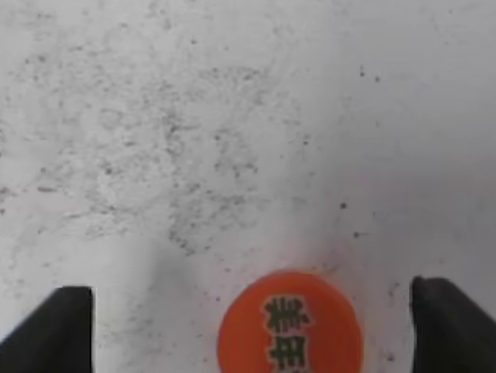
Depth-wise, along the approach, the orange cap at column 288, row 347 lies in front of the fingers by 18 millimetres.
